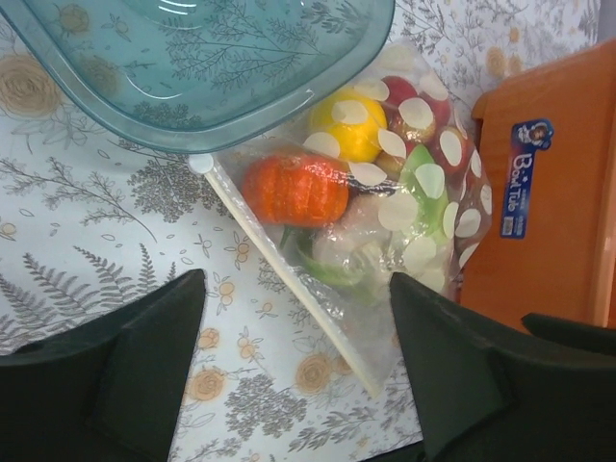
Need depth of the orange pumpkin located at (295, 190) from the camera.
Answer:
10.2 inches.
Need depth of the yellow lemon located at (353, 123) from the camera.
Answer:
11.1 inches.
Need depth of pixel (220, 283) from the camera.
Answer:
12.4 inches.
Need depth of pixel (590, 229) from the camera.
Answer:
12.3 inches.
Need depth of pixel (414, 163) from the camera.
Answer:
11.2 inches.
Need depth of pixel (567, 295) from the camera.
Answer:
12.8 inches.
Work out how far pixel (426, 310) is from the camera's viewpoint.
Answer:
4.2 inches.
I'd like the distance from the camera to pixel (291, 223).
Answer:
10.8 inches.
